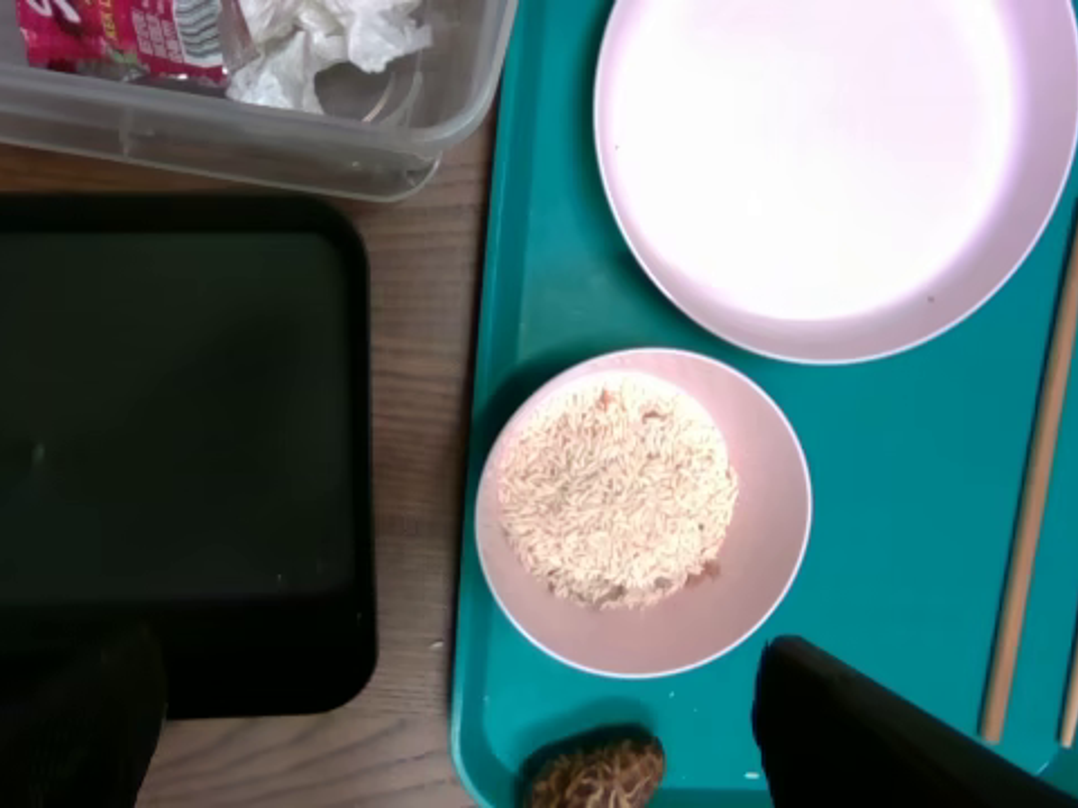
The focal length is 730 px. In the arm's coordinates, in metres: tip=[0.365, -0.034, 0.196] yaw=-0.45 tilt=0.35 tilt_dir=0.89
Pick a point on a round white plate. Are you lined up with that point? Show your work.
Round white plate: pixel (836, 135)
Where the gripper would land: (419, 432)
Error right in the picture ≈ 0.163 m
Error up in the picture ≈ 0.118 m
Picture right, in the arm's axes = (cos(yaw), sin(yaw)) = (cos(-0.45), sin(-0.45)) = (0.900, -0.435)
Picture up, in the arm's axes = (-sin(yaw), cos(yaw)) = (0.435, 0.900)
Move = error right × picture right + error up × picture up = 0.163 × (0.900, -0.435) + 0.118 × (0.435, 0.900) = (0.198, 0.035) m
Goal = tip + move = (0.365, -0.034) + (0.198, 0.035) = (0.563, 0.001) m
Length of the move = √(0.198² + 0.035²) = 0.201 m
Lined up (within 0.02 m)? 0.201 ≥ 0.02, so no
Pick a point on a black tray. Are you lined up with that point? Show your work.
Black tray: pixel (59, 378)
Where the gripper would land: (419, 432)
Error right in the picture ≈ -0.137 m
Error up in the picture ≈ 0.022 m
Picture right, in the arm's axes = (cos(yaw), sin(yaw)) = (cos(-0.45), sin(-0.45)) = (0.900, -0.435)
Picture up, in the arm's axes = (-sin(yaw), cos(yaw)) = (0.435, 0.900)
Move = error right × picture right + error up × picture up = -0.137 × (0.900, -0.435) + 0.022 × (0.435, 0.900) = (-0.114, 0.079) m
Goal = tip + move = (0.365, -0.034) + (-0.114, 0.079) = (0.251, 0.045) m
Length of the move = √((-0.114)² + 0.079²) = 0.139 m
Lined up (within 0.02 m)? 0.139 ≥ 0.02, so no
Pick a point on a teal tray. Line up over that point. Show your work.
Teal tray: pixel (912, 423)
Where the gripper would land: (419, 432)
Error right in the picture ≈ 0.208 m
Error up in the picture ≈ 0.003 m
Picture right, in the arm's axes = (cos(yaw), sin(yaw)) = (cos(-0.45), sin(-0.45)) = (0.900, -0.435)
Picture up, in the arm's axes = (-sin(yaw), cos(yaw)) = (0.435, 0.900)
Move = error right × picture right + error up × picture up = 0.208 × (0.900, -0.435) + 0.003 × (0.435, 0.900) = (0.189, -0.088) m
Goal = tip + move = (0.365, -0.034) + (0.189, -0.088) = (0.554, -0.122) m
Length of the move = √(0.189² + (-0.088)²) = 0.208 m
Lined up already (within 0.02 m)? 0.208 ≥ 0.02, so no
